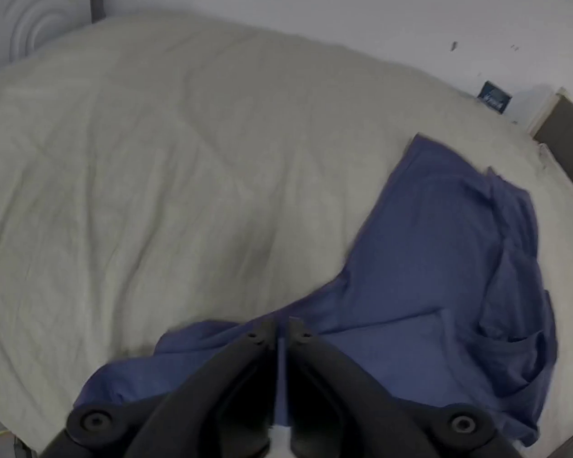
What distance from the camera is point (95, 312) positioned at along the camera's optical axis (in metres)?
0.18

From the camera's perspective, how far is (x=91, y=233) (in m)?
0.21

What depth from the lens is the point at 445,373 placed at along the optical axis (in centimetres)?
20.6

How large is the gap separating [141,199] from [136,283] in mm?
94

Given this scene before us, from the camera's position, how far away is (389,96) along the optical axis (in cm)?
53.1

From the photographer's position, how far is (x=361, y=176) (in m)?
0.34

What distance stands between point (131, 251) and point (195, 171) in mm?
118

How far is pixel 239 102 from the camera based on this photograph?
0.37 meters

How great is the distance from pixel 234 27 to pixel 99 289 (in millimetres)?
841

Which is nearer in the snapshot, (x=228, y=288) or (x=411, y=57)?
(x=228, y=288)

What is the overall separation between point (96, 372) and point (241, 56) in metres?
0.61

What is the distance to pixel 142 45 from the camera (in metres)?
0.45

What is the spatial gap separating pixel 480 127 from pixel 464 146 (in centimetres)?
24.4

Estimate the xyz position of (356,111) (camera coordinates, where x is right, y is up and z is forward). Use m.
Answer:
(0.134, 0.220, 0.440)

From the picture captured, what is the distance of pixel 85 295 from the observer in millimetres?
180

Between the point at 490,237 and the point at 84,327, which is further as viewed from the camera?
the point at 490,237

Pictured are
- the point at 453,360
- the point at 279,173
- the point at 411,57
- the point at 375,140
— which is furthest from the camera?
the point at 411,57

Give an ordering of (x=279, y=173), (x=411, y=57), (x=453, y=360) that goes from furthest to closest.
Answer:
(x=411, y=57)
(x=279, y=173)
(x=453, y=360)

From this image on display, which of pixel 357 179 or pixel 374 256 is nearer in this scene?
pixel 374 256

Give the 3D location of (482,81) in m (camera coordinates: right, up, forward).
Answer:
(0.872, 0.625, 0.783)

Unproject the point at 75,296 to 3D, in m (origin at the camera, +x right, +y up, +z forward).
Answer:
(-0.188, -0.065, 0.176)

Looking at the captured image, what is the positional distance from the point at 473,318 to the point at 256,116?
40.4cm

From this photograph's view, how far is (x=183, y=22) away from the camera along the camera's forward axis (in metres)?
0.61
